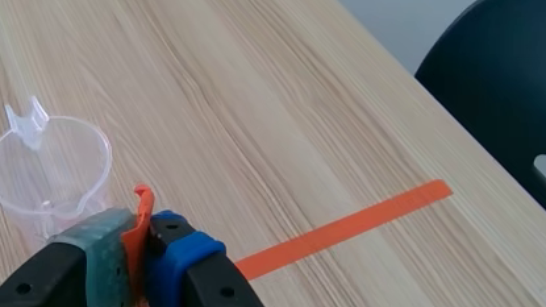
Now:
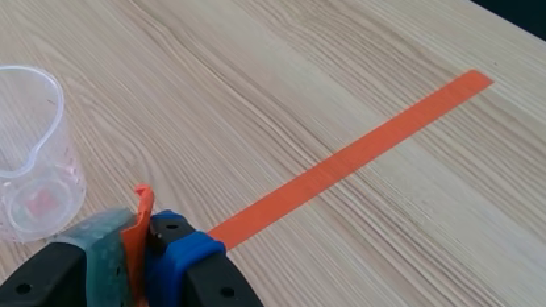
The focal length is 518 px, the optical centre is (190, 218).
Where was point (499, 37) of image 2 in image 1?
[466, 154]
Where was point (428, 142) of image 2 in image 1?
[389, 235]
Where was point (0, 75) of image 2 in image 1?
[60, 123]
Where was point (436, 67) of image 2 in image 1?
[410, 170]
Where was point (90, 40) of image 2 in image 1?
[131, 82]
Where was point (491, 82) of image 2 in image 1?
[451, 193]
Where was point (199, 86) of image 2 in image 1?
[216, 146]
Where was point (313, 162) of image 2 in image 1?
[296, 233]
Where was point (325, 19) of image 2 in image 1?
[331, 106]
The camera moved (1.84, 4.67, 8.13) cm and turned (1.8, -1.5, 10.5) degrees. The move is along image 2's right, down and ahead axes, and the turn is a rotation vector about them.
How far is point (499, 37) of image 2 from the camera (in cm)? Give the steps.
In image 1: (466, 154)
Lens distortion: too large to triangulate
Depth by eye ≈ 39.2 cm
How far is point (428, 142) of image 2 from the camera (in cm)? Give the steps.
In image 1: (389, 235)
Lens distortion: small
Corrected for the turn = (389, 235) rotated by (-1.8, 1.5, -10.5) degrees = (406, 213)
Shift in y = 213 - 142 = 71 px
Pixels from centre = 213 - 218 = -5 px
Depth = (focal length · move down - pixels from centre · move ahead) / shift = (518 · 4.67 - (-5) · 8.13) / 71 = (2419.06 - (-40.65)) / 71 = 2459.71 / 71 = 34.6 cm
